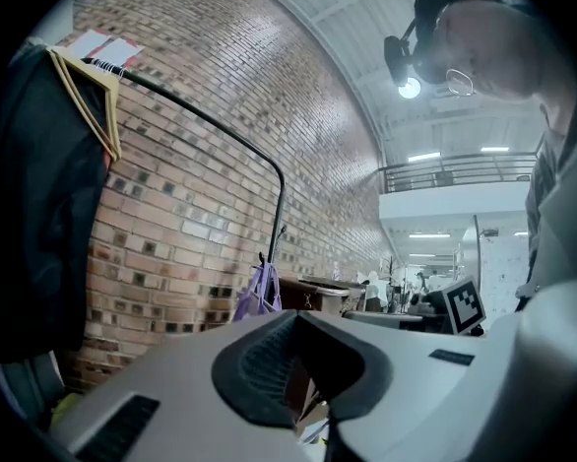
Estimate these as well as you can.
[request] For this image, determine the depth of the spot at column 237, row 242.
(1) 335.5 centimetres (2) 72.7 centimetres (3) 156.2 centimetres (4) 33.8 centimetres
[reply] 2
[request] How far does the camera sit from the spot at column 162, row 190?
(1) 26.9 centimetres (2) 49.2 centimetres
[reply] 2
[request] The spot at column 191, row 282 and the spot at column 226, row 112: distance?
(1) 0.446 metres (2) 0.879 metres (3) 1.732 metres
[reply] 2
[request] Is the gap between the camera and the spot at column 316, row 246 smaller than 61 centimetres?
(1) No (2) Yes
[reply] 1
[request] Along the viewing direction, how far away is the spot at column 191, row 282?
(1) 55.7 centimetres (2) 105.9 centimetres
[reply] 1
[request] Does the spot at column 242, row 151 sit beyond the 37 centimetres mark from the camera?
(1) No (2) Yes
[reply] 2
